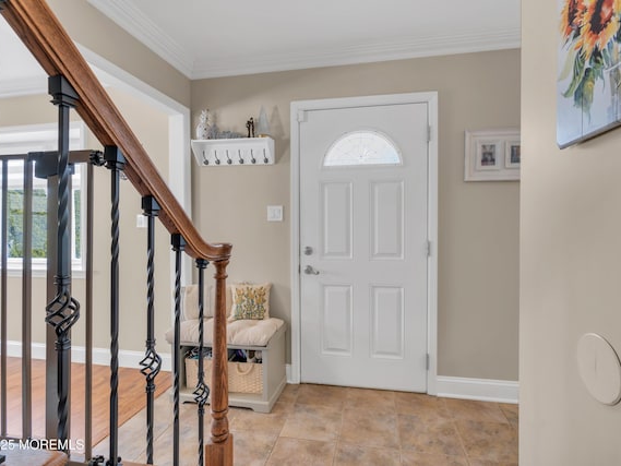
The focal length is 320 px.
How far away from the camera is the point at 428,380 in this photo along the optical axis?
229cm

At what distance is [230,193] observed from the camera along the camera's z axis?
2636 mm

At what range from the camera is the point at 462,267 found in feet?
7.42

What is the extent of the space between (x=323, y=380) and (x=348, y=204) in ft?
4.44

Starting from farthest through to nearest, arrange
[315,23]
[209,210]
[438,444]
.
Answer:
[209,210] > [315,23] > [438,444]

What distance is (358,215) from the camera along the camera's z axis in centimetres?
238

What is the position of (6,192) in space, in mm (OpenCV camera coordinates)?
(-1291, -172, 1429)

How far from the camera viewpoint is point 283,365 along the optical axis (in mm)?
2457

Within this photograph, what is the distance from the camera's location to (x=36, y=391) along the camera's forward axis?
2452 mm

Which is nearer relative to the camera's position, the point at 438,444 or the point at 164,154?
the point at 438,444

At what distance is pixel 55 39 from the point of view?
0.59 meters

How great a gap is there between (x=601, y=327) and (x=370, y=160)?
6.06 ft

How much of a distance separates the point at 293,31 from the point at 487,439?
281 centimetres

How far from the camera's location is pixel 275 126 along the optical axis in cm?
254

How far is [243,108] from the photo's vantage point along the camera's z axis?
2594mm

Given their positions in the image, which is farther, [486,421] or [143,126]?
[143,126]

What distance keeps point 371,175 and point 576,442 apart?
1.85 m

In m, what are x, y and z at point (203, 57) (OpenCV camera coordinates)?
(-0.83, -1.37, 2.55)

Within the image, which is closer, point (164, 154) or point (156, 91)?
point (156, 91)

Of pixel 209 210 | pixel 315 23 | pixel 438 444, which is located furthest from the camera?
pixel 209 210

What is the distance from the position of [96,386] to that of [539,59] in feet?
10.6

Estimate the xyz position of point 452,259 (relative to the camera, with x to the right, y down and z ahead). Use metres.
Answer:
(1.02, 0.19, 2.27)

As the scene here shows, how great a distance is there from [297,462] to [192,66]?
2.84 metres
